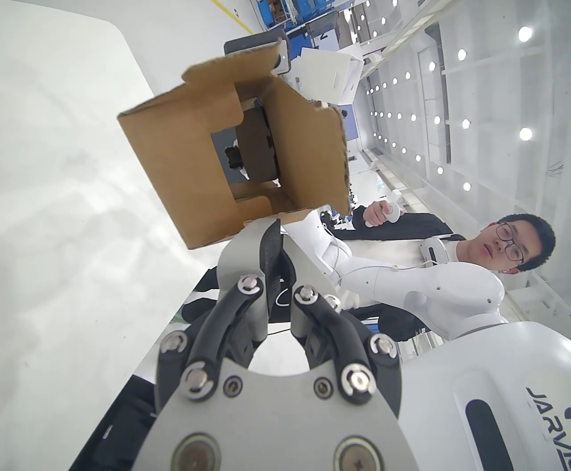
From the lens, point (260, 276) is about 0.098 meters away.
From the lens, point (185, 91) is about 0.091 meters away.
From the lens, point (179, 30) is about 1.769 meters away.
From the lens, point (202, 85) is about 0.090 meters away.
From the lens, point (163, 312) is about 0.419 meters away.
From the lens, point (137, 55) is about 1.313 meters away.
